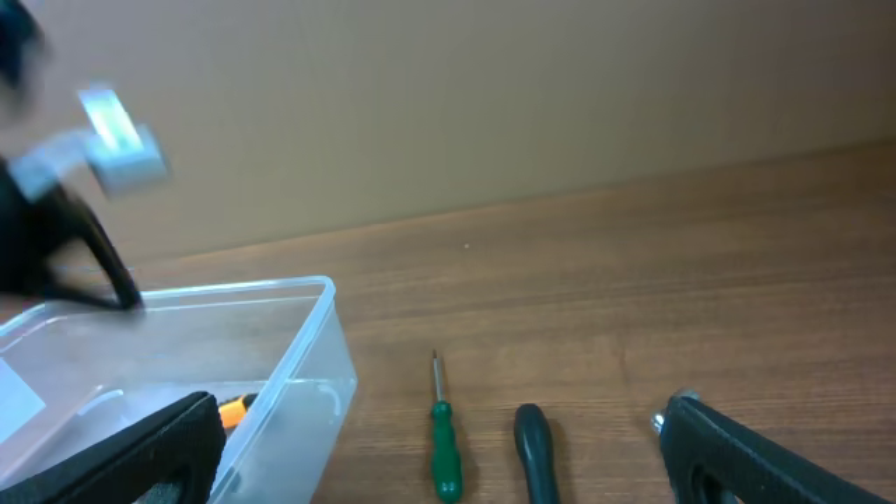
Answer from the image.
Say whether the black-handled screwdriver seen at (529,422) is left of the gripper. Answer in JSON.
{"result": false}
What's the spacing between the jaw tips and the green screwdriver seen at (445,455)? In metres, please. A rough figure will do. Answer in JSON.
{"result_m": 0.21}
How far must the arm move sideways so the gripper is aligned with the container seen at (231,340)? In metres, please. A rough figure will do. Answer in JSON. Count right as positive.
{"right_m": -0.18}
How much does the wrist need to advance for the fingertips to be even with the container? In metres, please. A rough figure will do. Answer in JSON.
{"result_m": 0.24}
